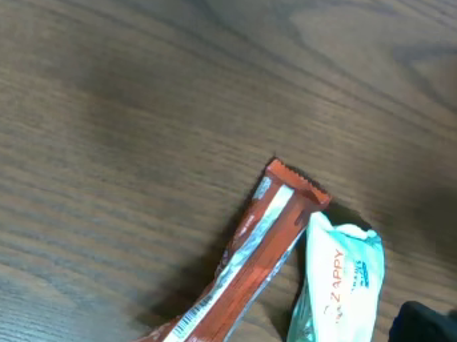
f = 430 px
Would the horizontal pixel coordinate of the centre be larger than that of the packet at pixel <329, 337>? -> no
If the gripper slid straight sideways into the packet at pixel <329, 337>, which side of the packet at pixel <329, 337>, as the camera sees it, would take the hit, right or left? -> left
